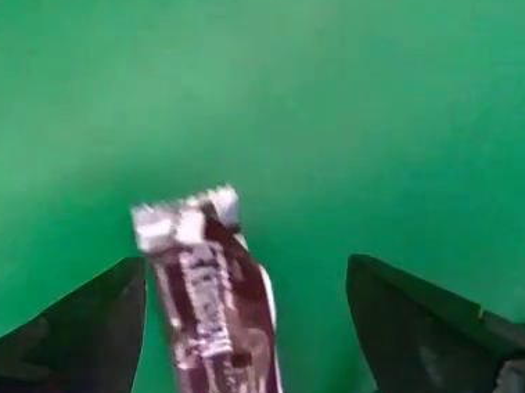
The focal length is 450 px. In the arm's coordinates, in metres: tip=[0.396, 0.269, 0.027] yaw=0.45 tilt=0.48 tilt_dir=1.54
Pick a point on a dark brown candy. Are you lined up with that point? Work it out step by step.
Dark brown candy: pixel (215, 310)
Going straight down, the gripper lands at: (233, 268)
Error right in the image ≈ -0.006 m
Error up in the image ≈ -0.012 m
Image right, in the arm's axes = (cos(yaw), sin(yaw)) = (cos(0.45), sin(0.45)) = (0.900, 0.435)
Image up, in the arm's axes = (-sin(yaw), cos(yaw)) = (-0.435, 0.900)
Move = error right * image right + error up * image up = -0.006 * (0.900, 0.435) + (-0.012) * (-0.435, 0.900) = (0.000, -0.013) m
New position = tip + move = (0.396, 0.269) + (0.000, -0.013) = (0.396, 0.256) m
Length of the move = sqrt(0.000^2 + (-0.013)^2) = 0.013 m
Lined up (within 0.02 m)? 0.013 < 0.02, so yes
